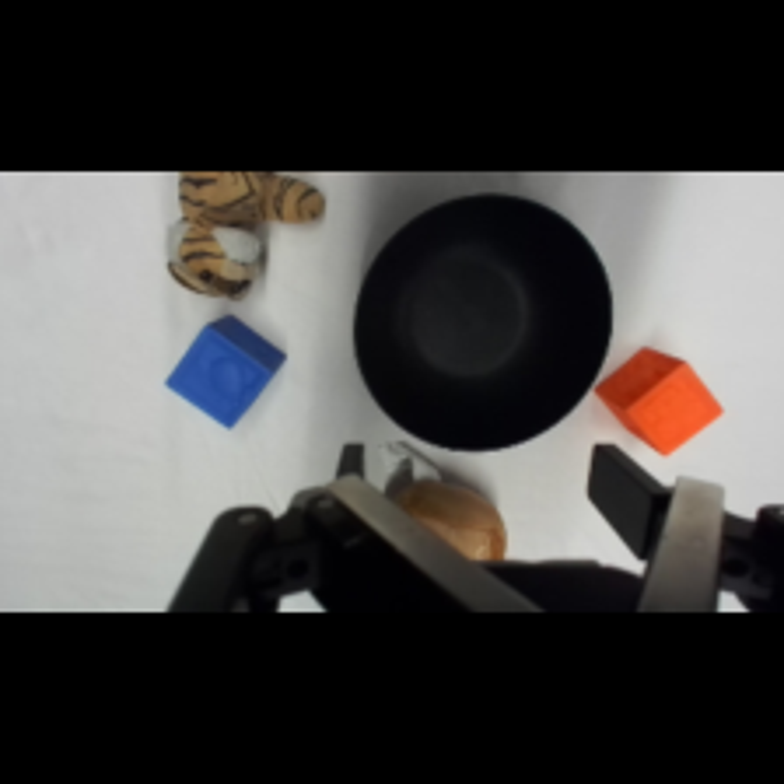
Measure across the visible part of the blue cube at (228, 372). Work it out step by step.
Actual size ≈ 5.3 cm
Edge pixels: (194, 346), (258, 395)
Apparent size = √((258 - 194)² + (395 - 346)²) = 81 px
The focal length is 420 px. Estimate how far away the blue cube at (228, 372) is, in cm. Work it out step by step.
Depth = focal length × actual size / apparent size = 420 × 5.3 / 81 = 27.5 cm
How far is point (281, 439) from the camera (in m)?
0.365
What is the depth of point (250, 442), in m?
0.365
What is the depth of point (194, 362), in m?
0.288
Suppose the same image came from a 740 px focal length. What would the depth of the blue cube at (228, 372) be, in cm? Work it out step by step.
Depth = focal length × actual size / apparent size = 740 × 5.3 / 81 = 48.4 cm
